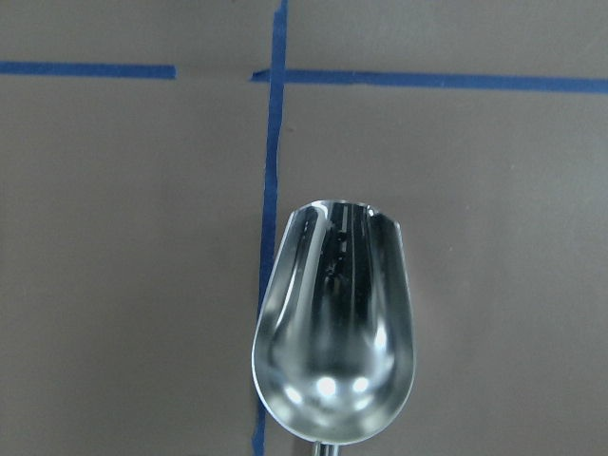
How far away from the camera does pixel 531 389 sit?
30.0 cm

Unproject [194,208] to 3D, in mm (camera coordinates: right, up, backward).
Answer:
(-78, 13, -311)

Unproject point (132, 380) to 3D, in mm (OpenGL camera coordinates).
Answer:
(-123, -110, -314)

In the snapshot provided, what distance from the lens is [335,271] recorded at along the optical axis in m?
0.277

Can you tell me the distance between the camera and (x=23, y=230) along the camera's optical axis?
31.6cm

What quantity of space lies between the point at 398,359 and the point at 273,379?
81 mm

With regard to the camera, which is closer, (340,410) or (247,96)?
(340,410)

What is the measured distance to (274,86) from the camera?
1.009ft

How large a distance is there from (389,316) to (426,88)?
15.7 centimetres

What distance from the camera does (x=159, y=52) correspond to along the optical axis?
311 millimetres

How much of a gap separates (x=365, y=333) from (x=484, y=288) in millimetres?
93

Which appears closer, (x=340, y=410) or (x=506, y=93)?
(x=340, y=410)

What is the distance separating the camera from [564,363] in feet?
0.981

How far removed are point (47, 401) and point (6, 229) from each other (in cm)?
12.8

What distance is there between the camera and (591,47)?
0.975 ft

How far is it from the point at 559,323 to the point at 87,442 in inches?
13.46

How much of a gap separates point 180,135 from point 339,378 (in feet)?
0.643

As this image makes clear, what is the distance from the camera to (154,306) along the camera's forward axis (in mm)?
313

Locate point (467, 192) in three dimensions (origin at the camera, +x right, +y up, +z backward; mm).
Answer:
(112, 23, -302)

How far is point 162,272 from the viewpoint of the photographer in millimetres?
312
